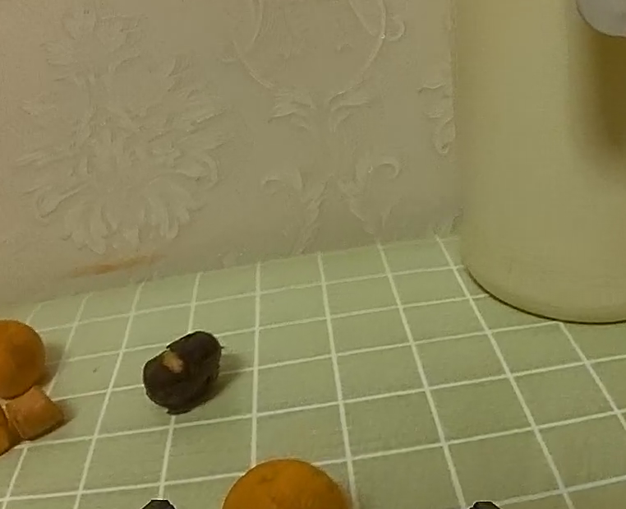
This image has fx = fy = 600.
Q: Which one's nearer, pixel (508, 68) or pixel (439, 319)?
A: Checking pixel (508, 68) against pixel (439, 319), the one with less depth is pixel (508, 68).
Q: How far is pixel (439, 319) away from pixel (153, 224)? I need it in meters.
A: Taking depth into account, pixel (439, 319) and pixel (153, 224) are 0.199 meters apart.
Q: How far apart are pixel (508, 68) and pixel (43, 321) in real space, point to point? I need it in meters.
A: The direct distance between pixel (508, 68) and pixel (43, 321) works out to 0.305 meters.
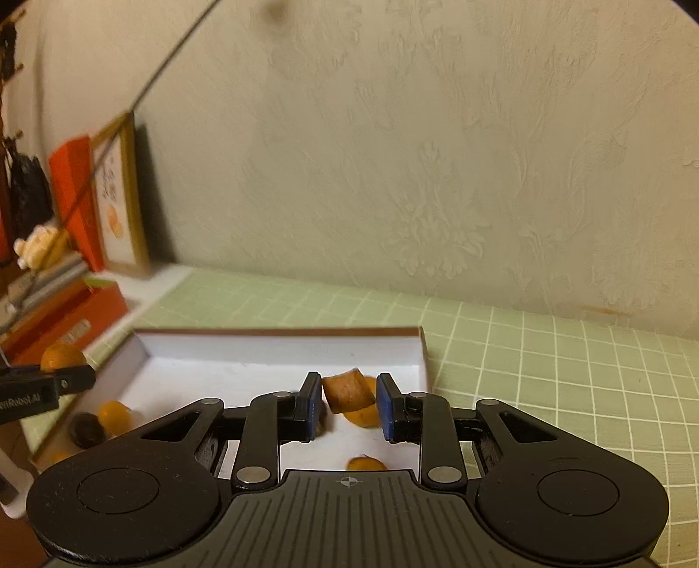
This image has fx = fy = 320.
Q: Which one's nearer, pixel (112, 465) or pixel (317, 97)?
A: Checking pixel (112, 465) against pixel (317, 97), the one with less depth is pixel (112, 465).
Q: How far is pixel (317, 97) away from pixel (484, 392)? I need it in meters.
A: Taking depth into account, pixel (317, 97) and pixel (484, 392) are 0.372 meters apart.
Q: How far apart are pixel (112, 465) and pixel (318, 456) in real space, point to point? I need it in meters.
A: The direct distance between pixel (112, 465) and pixel (318, 456) works out to 0.194 meters.
